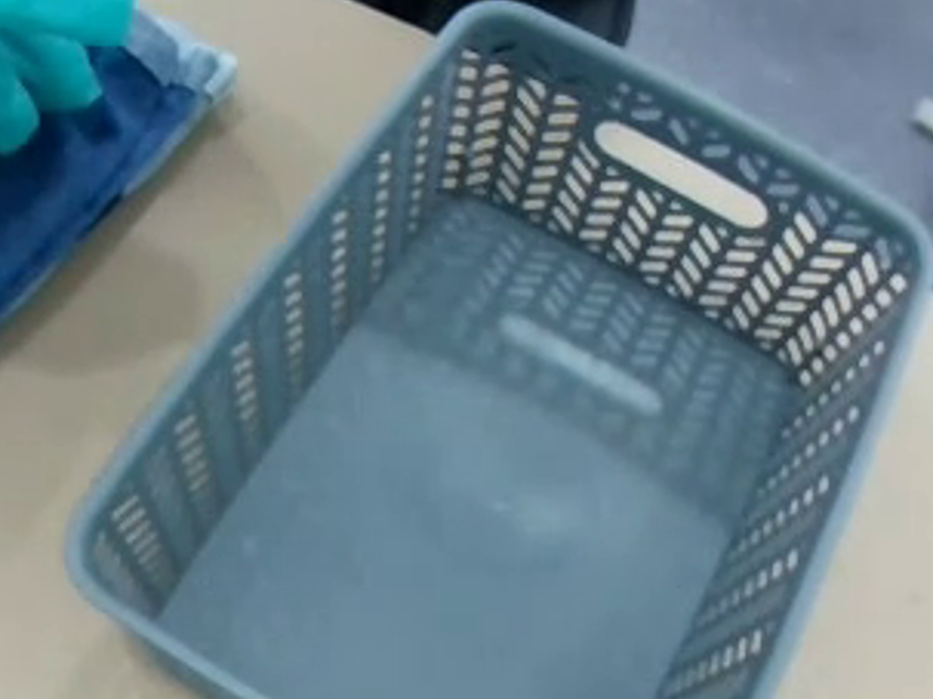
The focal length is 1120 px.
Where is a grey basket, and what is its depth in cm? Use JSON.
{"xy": [484, 506], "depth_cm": 49.2}
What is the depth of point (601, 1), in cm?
76.3
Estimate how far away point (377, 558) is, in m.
0.480
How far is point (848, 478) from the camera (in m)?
0.376
